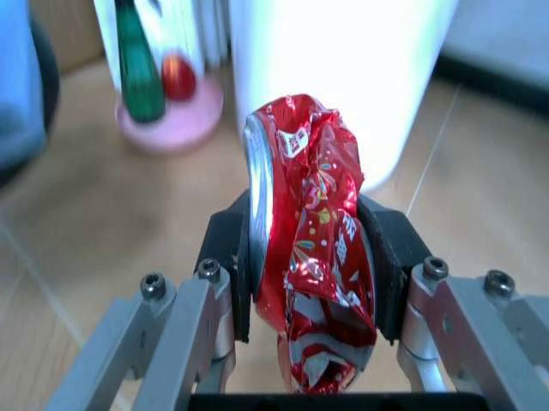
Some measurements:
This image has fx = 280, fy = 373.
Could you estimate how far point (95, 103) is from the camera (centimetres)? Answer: 45.4
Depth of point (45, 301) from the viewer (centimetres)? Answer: 29.0
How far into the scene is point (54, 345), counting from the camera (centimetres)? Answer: 26.8
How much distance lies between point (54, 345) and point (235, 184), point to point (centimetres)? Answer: 22.9
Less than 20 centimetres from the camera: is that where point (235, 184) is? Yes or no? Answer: no
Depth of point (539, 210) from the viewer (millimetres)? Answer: 335
